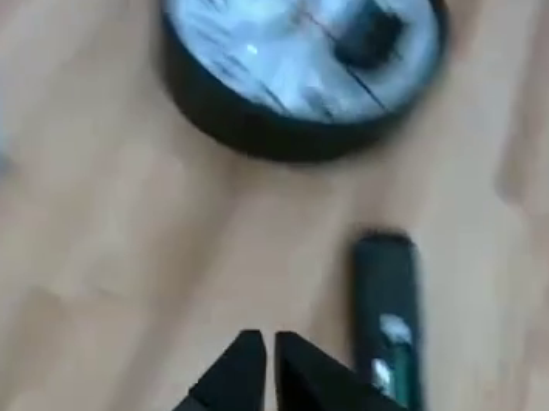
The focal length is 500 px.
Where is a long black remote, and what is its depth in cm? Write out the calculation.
Position in the image: (385, 325)
Endpoints: (351, 325), (419, 322)
Span in the image = sqrt((419 - 351)**2 + (325 - 322)**2) = 68 px
Real span ~ 4.2 cm
Depth = focal length * real span / span in the image = 500 * 4.2 / 68 = 30.9 cm
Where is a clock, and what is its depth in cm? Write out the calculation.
Position in the image: (300, 65)
Endpoints: (163, 74), (435, 74)
Span in the image = 435 - 163 = 272 px
Real span ~ 19.4 cm
Depth = focal length * real span / span in the image = 500 * 19.4 / 272 = 35.7 cm
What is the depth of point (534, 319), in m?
0.35
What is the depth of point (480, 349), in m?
0.34
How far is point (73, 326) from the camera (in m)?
0.32
